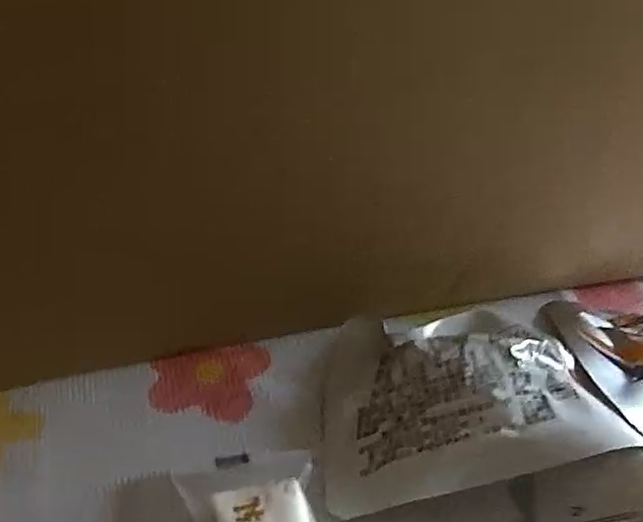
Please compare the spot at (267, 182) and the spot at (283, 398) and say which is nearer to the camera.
spot at (267, 182)
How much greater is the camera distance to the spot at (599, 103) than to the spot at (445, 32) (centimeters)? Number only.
2.6
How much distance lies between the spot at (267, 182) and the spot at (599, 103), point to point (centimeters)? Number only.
9.2
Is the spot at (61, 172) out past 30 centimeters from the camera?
no
